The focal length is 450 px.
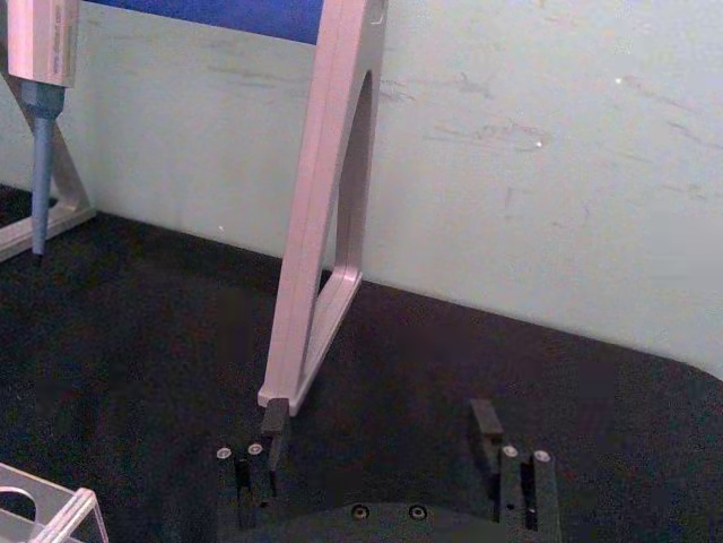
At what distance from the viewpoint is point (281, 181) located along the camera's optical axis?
0.404m

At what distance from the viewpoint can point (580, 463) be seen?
0.917ft

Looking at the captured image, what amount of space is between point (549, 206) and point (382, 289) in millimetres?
159

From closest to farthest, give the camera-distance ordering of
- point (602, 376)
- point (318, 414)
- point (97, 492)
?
point (97, 492) → point (318, 414) → point (602, 376)

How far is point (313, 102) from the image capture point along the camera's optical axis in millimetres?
222

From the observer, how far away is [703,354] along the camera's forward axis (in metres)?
0.386

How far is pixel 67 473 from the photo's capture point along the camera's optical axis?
0.750ft

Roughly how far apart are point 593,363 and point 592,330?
45mm

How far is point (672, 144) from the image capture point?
1.035ft

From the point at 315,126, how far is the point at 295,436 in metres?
0.178

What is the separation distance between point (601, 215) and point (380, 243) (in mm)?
183

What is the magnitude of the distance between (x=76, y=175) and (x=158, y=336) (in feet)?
0.693

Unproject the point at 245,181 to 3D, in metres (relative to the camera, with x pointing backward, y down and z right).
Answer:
(-0.413, -0.084, -0.105)

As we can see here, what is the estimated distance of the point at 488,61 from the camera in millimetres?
318

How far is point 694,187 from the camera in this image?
1.068 ft

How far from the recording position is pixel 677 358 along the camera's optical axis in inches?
15.44

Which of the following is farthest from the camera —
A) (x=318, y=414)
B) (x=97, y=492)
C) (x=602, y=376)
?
(x=602, y=376)

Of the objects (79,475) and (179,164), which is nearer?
(79,475)

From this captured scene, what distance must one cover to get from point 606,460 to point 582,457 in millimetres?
16

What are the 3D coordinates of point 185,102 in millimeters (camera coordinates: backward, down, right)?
(-388, -149, -152)

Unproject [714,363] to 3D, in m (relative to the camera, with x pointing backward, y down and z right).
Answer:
(-0.387, 0.081, 0.313)
